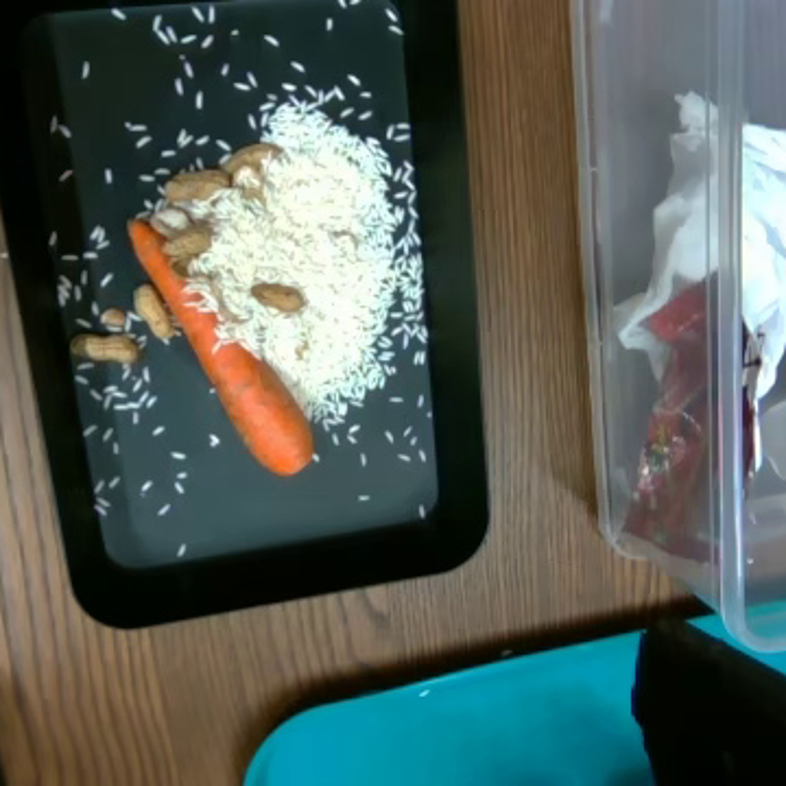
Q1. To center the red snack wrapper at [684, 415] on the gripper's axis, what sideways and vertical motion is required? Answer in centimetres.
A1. It's 16.7 centimetres right and 7.1 centimetres down.

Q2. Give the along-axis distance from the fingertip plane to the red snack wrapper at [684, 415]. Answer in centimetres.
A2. Around 20.2 centimetres forward.

